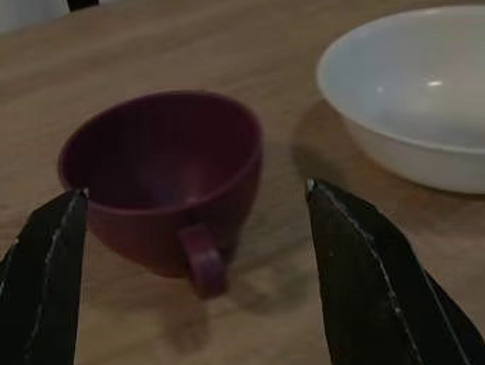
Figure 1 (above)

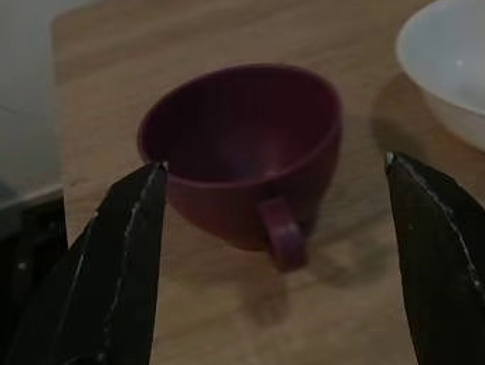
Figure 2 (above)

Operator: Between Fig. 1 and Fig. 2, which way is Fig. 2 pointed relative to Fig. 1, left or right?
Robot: left
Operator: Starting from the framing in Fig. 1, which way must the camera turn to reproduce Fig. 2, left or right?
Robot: left
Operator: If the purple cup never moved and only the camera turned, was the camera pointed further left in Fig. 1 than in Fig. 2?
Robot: no
